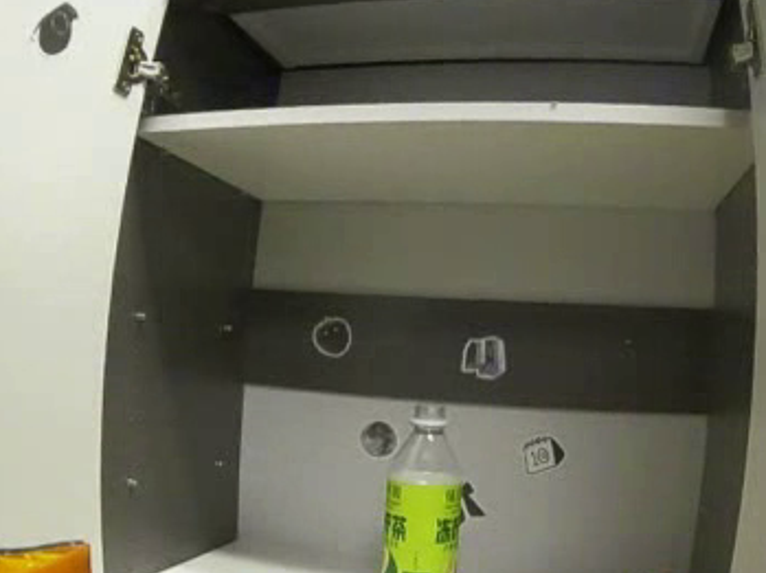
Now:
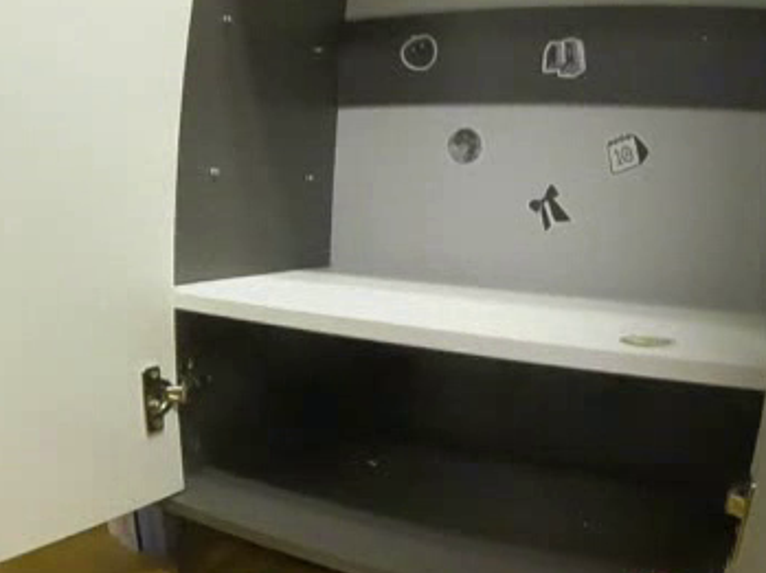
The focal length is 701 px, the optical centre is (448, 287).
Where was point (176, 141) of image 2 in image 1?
[93, 457]
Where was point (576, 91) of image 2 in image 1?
[493, 392]
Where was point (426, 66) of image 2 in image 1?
[340, 353]
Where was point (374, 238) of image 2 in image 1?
[283, 521]
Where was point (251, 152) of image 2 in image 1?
[163, 449]
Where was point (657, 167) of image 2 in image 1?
[573, 469]
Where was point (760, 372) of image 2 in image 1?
out of view
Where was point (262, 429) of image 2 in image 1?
out of view
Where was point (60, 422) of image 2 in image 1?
out of view
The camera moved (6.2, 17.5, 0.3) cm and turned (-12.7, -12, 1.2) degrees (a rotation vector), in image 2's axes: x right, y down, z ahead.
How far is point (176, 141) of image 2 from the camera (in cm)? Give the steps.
In image 1: (93, 457)
Lens distortion: too large to triangulate
Depth by eye: about 53.7 cm
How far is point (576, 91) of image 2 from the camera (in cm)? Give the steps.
In image 1: (493, 392)
Lens distortion: too large to triangulate
Depth by eye: about 64.2 cm
